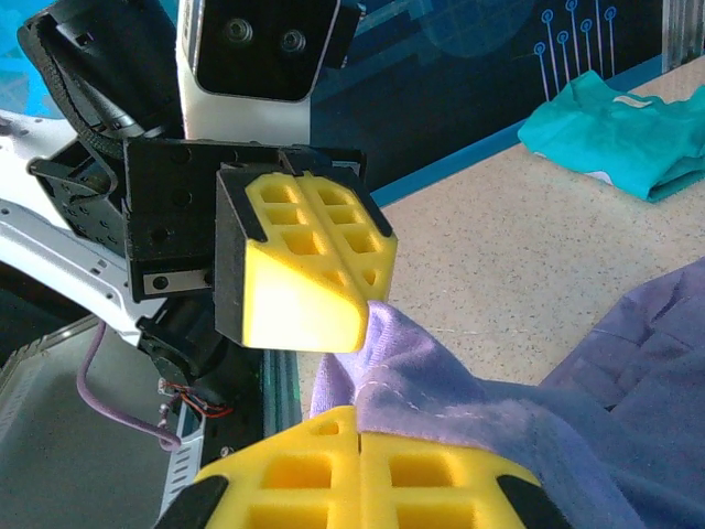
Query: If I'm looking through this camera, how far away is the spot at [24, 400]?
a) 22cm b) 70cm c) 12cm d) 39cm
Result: b) 70cm
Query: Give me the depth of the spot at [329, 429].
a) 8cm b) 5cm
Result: a) 8cm
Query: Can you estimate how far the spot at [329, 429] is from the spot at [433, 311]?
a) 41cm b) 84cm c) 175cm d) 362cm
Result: a) 41cm
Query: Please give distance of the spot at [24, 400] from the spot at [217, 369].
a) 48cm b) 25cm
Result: a) 48cm
